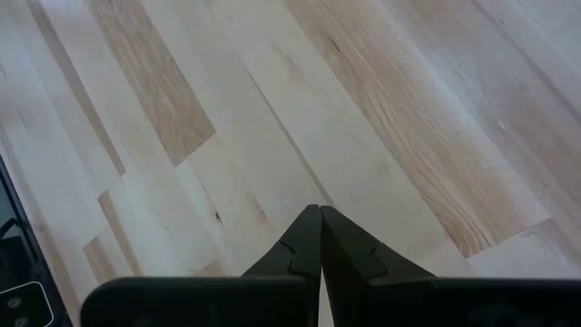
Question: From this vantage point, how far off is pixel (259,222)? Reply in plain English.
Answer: The image puts pixel (259,222) at a depth of 198 mm.

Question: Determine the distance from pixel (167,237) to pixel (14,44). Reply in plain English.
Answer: A straight line from pixel (167,237) to pixel (14,44) would be 262 mm long.

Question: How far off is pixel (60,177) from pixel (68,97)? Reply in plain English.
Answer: As the crow flies, pixel (68,97) to pixel (60,177) is 74 mm.

